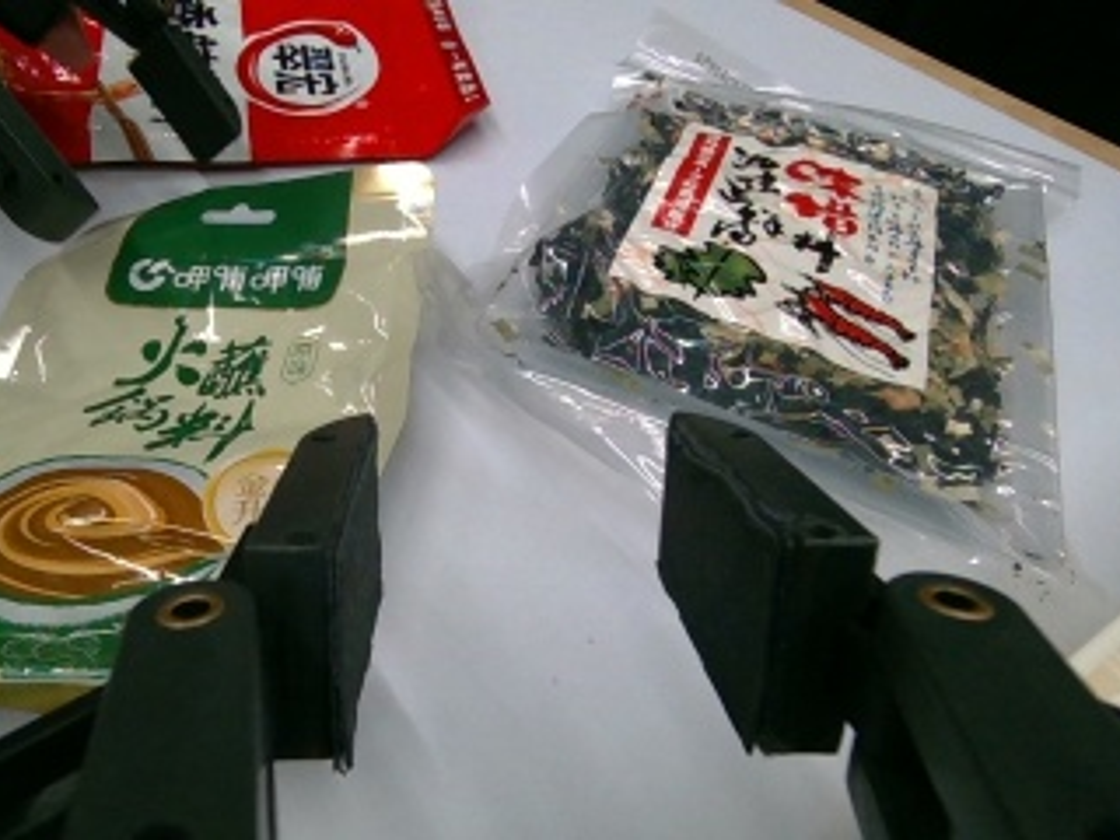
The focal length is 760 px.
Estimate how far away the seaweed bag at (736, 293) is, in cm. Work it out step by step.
Actual size ≈ 17.4 cm
Edge pixels: (512, 238), (1052, 372)
Apparent size = sqrt((1052 - 512)^2 + (372 - 238)^2) = 556 px
Depth = focal length * actual size / apparent size = 760 * 17.4 / 556 = 23.8 cm
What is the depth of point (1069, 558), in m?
0.197
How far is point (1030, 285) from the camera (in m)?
0.260
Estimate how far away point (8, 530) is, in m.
0.166
